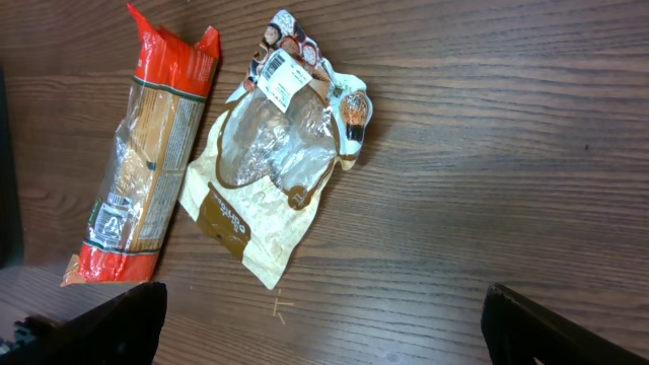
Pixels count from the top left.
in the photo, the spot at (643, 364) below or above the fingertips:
below
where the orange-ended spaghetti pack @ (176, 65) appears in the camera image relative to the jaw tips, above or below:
above
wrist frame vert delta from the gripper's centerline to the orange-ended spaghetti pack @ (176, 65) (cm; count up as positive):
+4.3
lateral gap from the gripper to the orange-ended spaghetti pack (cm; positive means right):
-13.4
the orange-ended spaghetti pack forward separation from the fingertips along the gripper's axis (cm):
24.4
